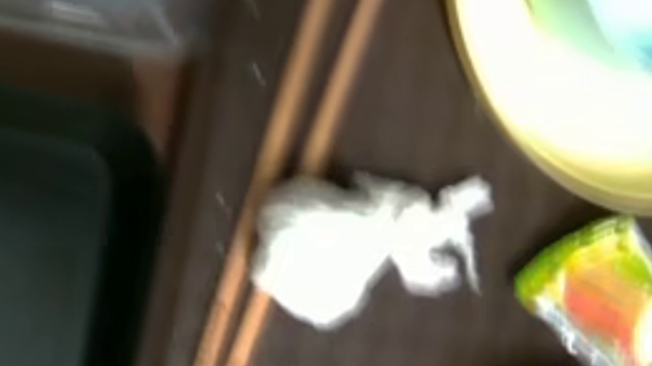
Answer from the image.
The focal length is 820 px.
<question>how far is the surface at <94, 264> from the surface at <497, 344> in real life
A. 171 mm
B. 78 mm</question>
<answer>A.</answer>
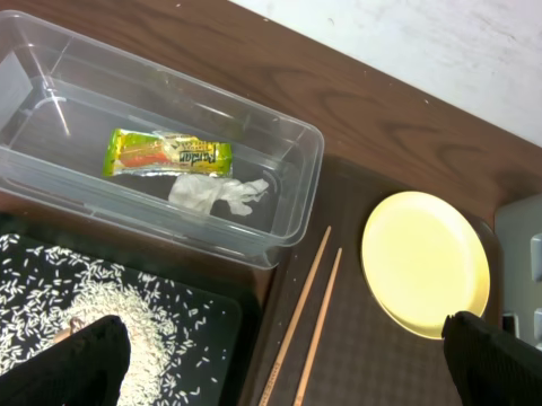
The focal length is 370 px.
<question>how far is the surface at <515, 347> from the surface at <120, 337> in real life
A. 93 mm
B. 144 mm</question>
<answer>A.</answer>
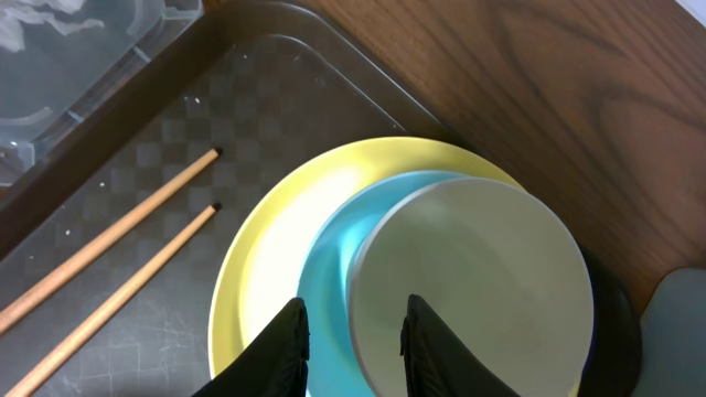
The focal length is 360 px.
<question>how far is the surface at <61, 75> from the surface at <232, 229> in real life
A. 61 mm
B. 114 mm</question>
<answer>B.</answer>
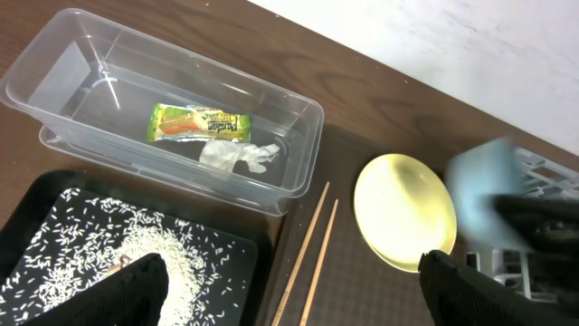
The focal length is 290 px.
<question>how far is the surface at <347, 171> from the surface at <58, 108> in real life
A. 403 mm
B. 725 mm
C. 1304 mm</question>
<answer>A.</answer>
